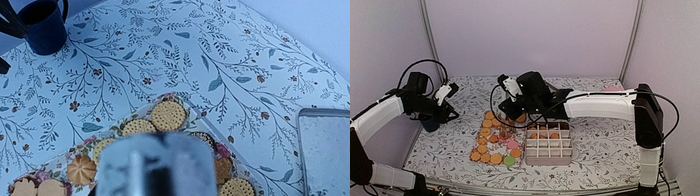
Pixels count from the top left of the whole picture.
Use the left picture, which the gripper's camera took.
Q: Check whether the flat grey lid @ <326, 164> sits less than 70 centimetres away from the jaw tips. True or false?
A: true
